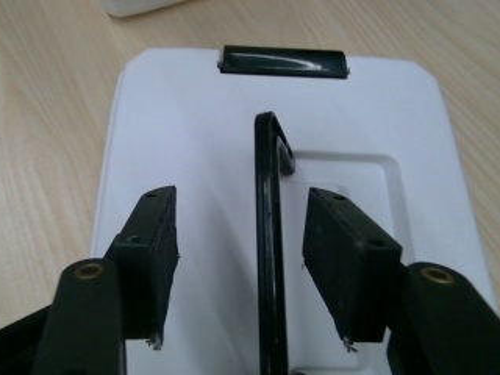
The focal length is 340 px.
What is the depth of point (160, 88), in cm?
17.8
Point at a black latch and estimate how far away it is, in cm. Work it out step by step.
Location: (283, 61)
Endpoints: (222, 59), (346, 65)
Size in the image = sqrt((346 - 222)^2 + (65 - 59)^2) = 124 px
Physical size: about 6.7 cm
Depth = focal length * physical size / size in the image = 340 * 6.7 / 124 = 18.4 cm
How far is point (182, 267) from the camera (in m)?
0.15
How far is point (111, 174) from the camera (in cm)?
16.2
